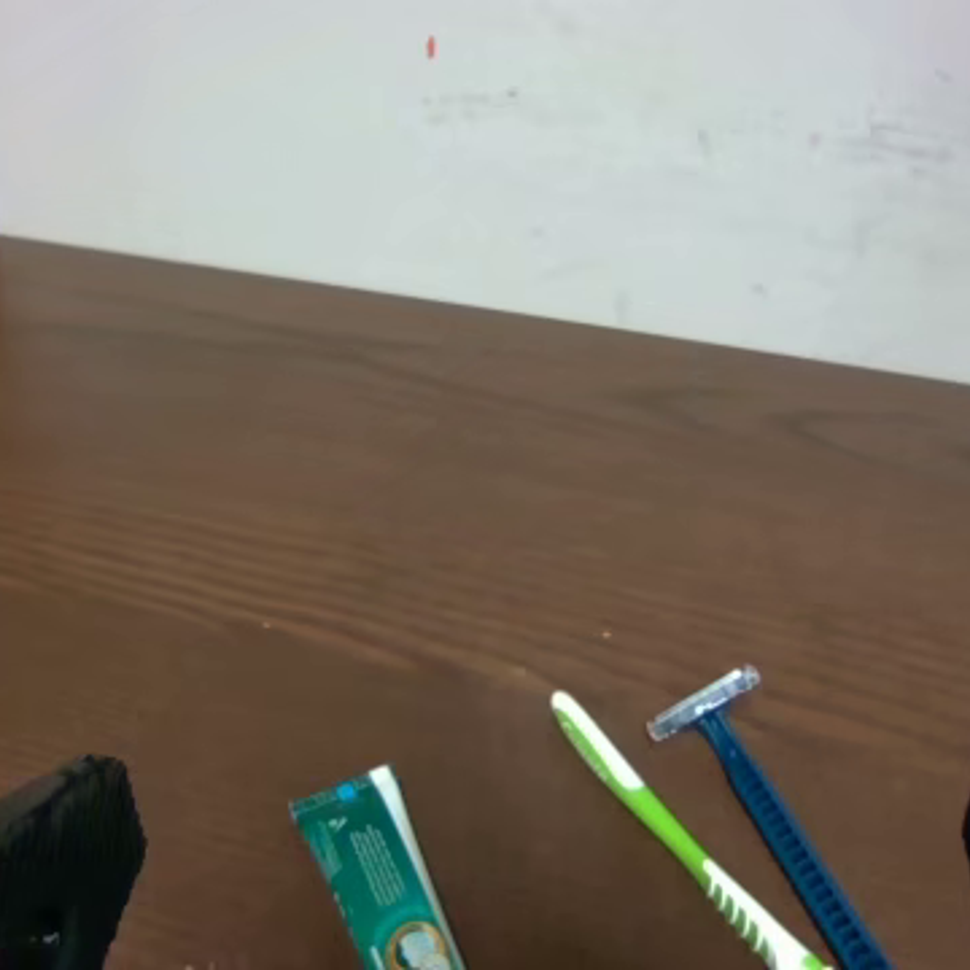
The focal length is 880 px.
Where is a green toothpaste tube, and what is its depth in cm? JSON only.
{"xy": [354, 823], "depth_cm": 26.4}
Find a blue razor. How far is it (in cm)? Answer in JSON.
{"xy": [839, 925], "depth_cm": 25.2}
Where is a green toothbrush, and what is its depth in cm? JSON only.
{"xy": [761, 930], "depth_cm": 24.5}
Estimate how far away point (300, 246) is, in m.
0.627
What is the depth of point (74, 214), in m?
0.649
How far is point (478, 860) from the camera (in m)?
0.268
